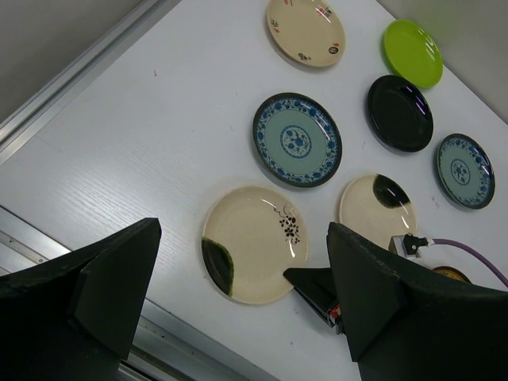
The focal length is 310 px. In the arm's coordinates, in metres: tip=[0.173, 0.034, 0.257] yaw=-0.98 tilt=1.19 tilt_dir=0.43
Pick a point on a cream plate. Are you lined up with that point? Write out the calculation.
Cream plate: pixel (376, 208)
Spot straight below the gripper: (172, 258)
Gap right in the image: about 0.317 m
Gap up in the image: about 0.090 m
Image right, in the arm's axes = (cos(yaw), sin(yaw)) = (cos(-0.98), sin(-0.98)) = (0.557, -0.830)
Image up, in the arm's axes = (-sin(yaw), cos(yaw)) = (0.830, 0.557)
Move = gap right * image right + gap up * image up = 0.317 * (0.557, -0.830) + 0.090 * (0.830, 0.557) = (0.251, -0.213) m
New position = tip + move = (0.173, 0.034) + (0.251, -0.213) = (0.424, -0.179) m
Length of the move = sqrt(0.251^2 + (-0.213)^2) = 0.329 m
Lined up (within 0.02 m)? 0.329 >= 0.02, so no
